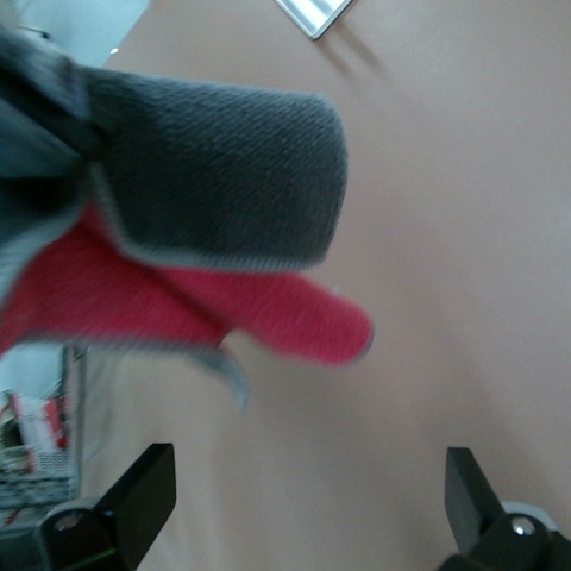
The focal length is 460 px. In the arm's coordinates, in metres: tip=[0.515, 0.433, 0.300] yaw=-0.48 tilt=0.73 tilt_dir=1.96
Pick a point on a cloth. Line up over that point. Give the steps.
Cloth: pixel (225, 179)
Going straight down, the gripper lands at: (525, 446)
Offset right in the picture ≈ 0.015 m, ignoring height (the point only appears left of the landing spot because of the viewpoint)
Offset up in the picture ≈ 0.075 m
Picture right, in the arm's axes = (cos(yaw), sin(yaw)) = (cos(-0.48), sin(-0.48)) = (0.887, -0.462)
Picture up, in the arm's axes = (-sin(yaw), cos(yaw)) = (0.462, 0.887)
Move = offset right × picture right + offset up × picture up = 0.015 × (0.887, -0.462) + 0.075 × (0.462, 0.887) = (0.048, 0.060) m
Goal = tip + move = (0.515, 0.433) + (0.048, 0.060) = (0.563, 0.493) m
Distance to move = √(0.048² + 0.060²) = 0.077 m
Already lined up (within 0.02 m)? 0.077 ≥ 0.02, so no
